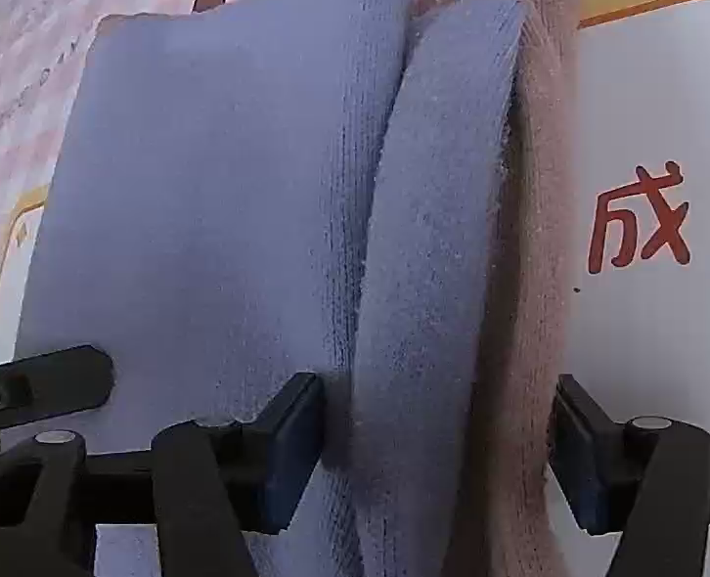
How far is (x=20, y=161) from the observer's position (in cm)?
43.1

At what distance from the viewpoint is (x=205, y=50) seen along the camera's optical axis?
19.1cm

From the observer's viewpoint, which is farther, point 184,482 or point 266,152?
point 266,152

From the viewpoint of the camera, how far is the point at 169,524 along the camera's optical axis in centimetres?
7.4

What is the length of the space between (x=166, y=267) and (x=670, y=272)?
0.120 metres

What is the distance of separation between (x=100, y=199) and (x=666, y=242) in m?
0.149

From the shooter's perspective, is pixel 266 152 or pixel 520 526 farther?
pixel 266 152

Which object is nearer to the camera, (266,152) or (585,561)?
(585,561)

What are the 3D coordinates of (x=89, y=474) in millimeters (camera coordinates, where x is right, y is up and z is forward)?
(-34, -24, 88)

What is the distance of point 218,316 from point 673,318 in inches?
4.02

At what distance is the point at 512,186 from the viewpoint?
0.435 ft

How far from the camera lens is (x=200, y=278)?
16.9 centimetres

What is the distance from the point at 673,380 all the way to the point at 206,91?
5.36 inches

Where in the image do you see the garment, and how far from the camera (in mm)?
(221, 174), 174 mm

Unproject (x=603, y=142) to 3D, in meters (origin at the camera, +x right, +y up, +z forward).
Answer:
(0.064, 0.037, 0.177)

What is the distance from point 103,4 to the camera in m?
0.434

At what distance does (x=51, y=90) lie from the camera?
437 millimetres

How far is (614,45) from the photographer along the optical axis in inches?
7.20
